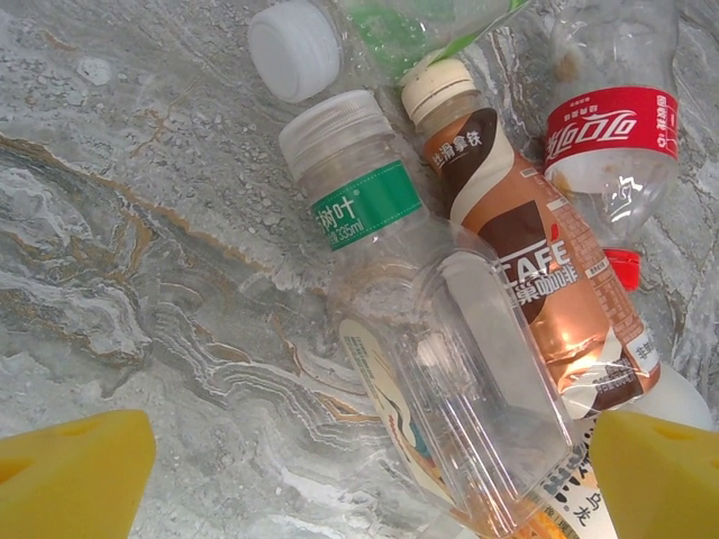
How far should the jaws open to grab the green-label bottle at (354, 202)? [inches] 2.6 in.
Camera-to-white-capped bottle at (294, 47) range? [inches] 5.9 in.
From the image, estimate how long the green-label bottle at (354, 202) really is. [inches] 6.2 in.
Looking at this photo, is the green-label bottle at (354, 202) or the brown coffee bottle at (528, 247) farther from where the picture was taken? The brown coffee bottle.
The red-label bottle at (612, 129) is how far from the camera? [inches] 8.1 in.
